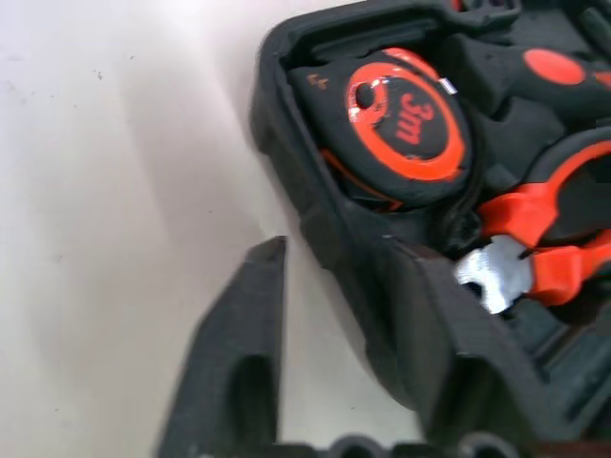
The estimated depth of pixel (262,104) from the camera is 0.10 meters.
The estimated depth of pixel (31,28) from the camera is 0.12 meters.
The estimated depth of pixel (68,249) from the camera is 0.10 meters.
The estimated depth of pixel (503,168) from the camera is 0.12 meters.
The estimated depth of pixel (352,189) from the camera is 0.10 meters.
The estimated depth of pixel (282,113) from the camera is 0.10 meters.
